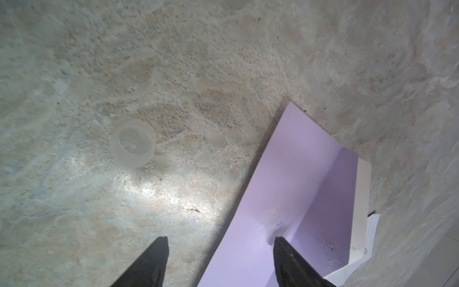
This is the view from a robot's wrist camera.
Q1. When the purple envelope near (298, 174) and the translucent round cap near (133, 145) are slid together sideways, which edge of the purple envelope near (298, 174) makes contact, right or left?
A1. left

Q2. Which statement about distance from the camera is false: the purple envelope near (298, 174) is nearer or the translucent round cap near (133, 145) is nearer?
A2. the purple envelope is nearer

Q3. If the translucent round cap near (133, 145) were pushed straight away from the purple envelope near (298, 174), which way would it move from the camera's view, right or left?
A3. left

